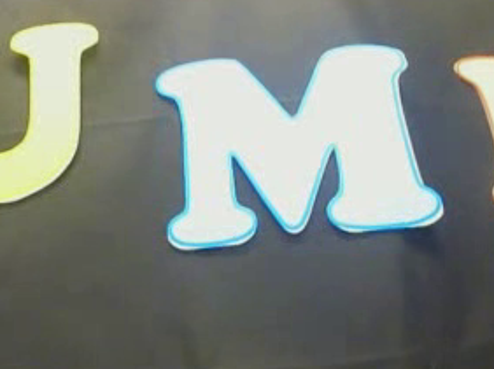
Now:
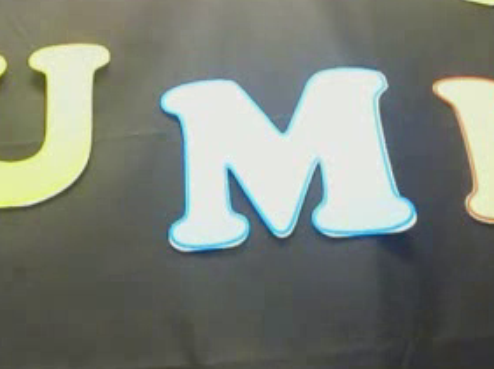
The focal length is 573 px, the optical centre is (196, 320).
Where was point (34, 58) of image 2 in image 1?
[15, 40]
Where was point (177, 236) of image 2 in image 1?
[177, 233]
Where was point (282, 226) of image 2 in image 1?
[294, 220]
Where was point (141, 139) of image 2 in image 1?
[134, 125]
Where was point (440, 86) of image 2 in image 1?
[462, 65]
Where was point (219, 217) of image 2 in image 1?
[224, 211]
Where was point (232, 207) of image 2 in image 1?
[237, 199]
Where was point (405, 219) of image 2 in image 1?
[430, 211]
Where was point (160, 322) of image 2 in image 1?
[159, 329]
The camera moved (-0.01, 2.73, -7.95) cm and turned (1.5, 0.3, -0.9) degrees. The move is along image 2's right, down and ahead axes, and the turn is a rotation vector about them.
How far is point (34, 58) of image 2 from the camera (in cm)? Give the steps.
Match in image 1: (15, 40)
Lens distortion: too large to triangulate
Estimated depth ≈ 82.1 cm
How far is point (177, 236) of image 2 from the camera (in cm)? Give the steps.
Match in image 1: (177, 233)
Lens distortion: too large to triangulate
Estimated depth ≈ 79.4 cm
